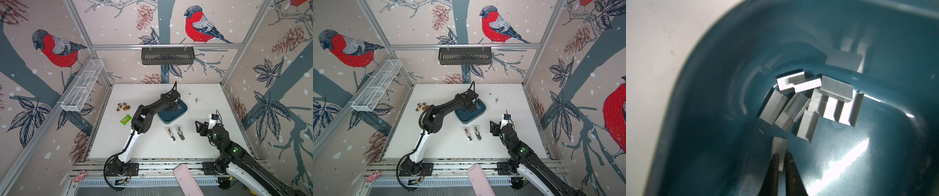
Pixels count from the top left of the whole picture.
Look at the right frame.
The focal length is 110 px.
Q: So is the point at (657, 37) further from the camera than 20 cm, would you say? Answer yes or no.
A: No
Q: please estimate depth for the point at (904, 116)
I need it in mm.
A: It's 87 mm away.
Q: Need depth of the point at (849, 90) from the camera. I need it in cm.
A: Maybe 8.7 cm.
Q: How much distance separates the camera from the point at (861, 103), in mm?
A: Somewhere near 89 mm.
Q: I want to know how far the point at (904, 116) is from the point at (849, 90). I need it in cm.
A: roughly 4.8 cm
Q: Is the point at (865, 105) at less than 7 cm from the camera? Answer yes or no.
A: No
